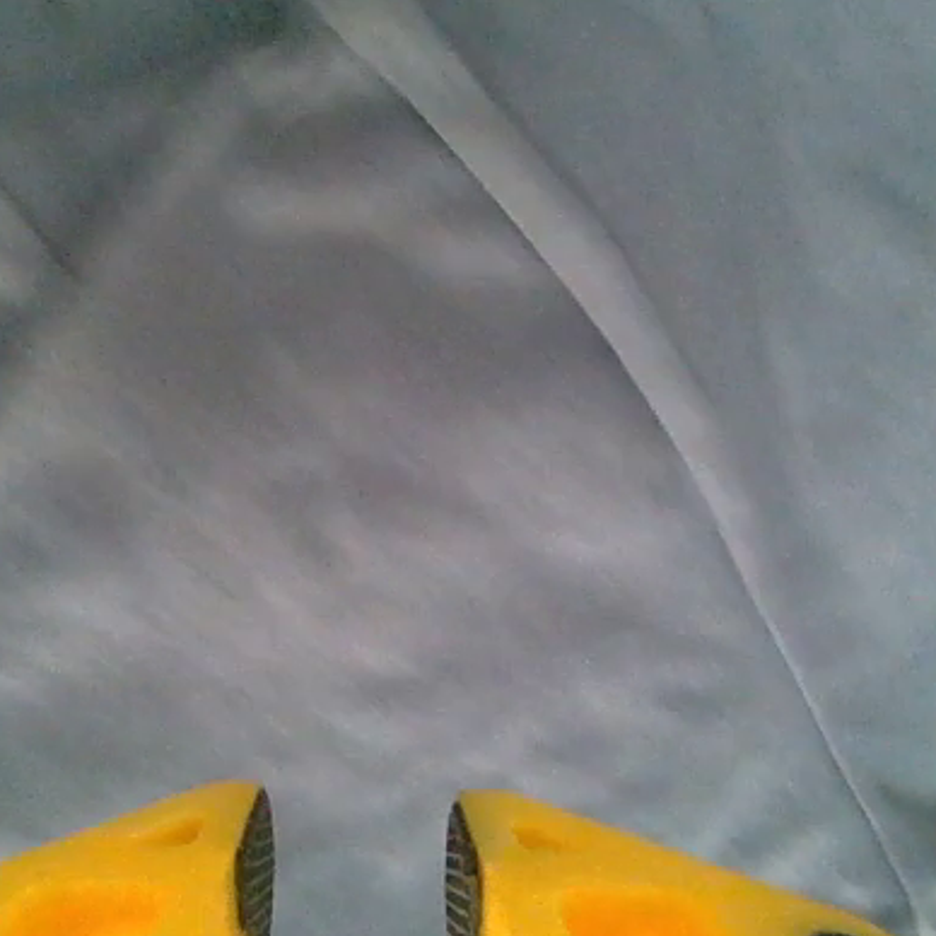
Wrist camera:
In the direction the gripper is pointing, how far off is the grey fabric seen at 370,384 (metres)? About 0.082 m, forward only.
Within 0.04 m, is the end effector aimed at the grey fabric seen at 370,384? yes
